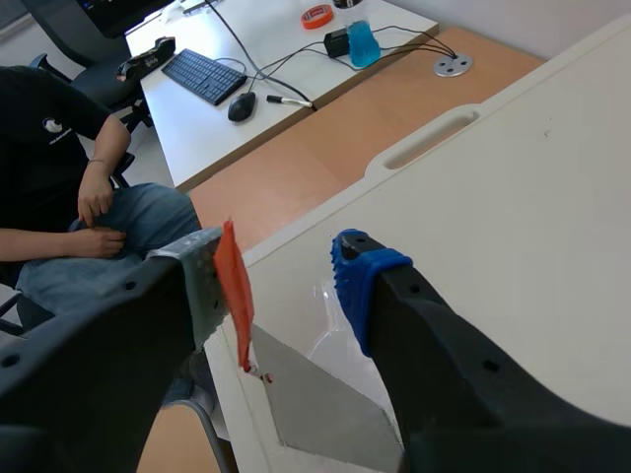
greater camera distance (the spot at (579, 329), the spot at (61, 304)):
The spot at (61, 304).
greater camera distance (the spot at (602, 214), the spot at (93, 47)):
The spot at (93, 47).
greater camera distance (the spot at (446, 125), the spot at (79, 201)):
The spot at (79, 201).
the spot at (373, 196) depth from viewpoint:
14 inches.
